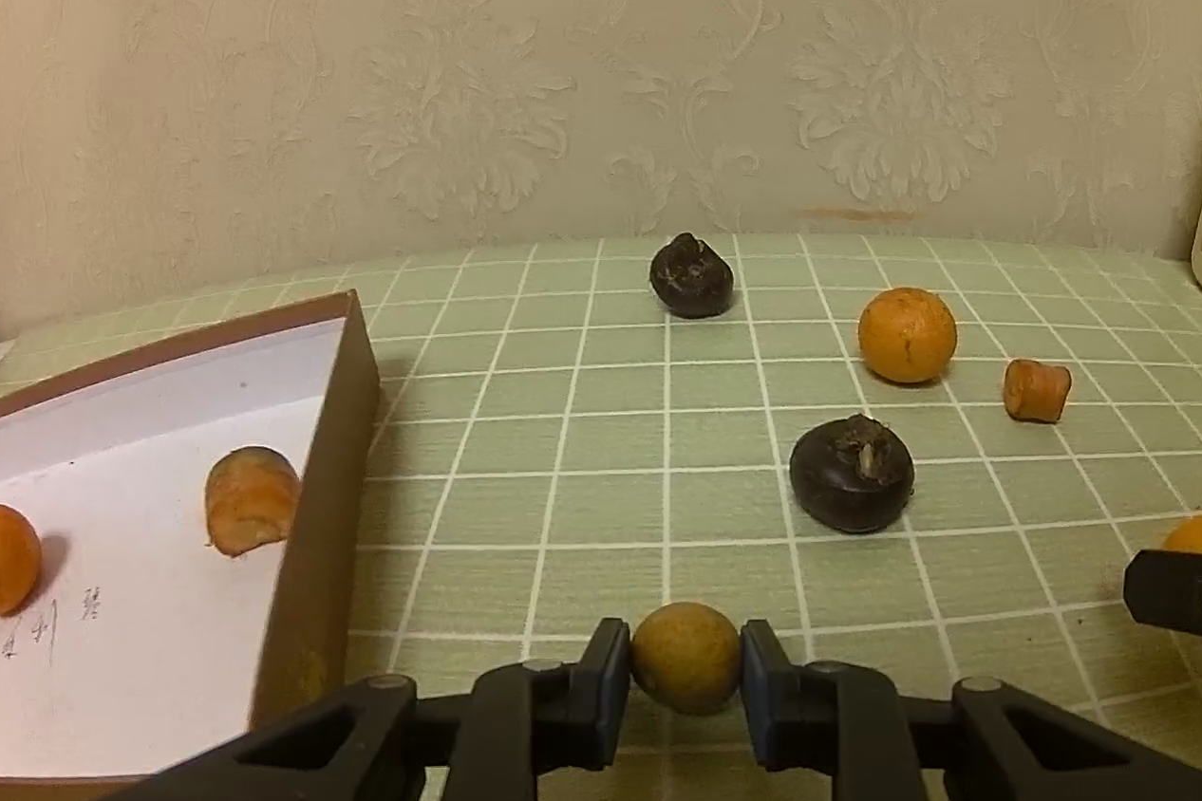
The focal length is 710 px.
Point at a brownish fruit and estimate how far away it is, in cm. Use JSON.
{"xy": [253, 486], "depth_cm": 19.3}
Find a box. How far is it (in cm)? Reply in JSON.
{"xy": [147, 648], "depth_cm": 17.2}
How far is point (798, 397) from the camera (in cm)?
27.0
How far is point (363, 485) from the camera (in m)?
0.232
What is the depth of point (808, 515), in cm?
21.9
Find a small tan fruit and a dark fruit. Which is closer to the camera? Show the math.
Small tan fruit: at (685, 648), depth ≈ 14.0 cm
Dark fruit: at (849, 469), depth ≈ 20.5 cm
Depths: 14.0 < 20.5
Closer to the camera: small tan fruit
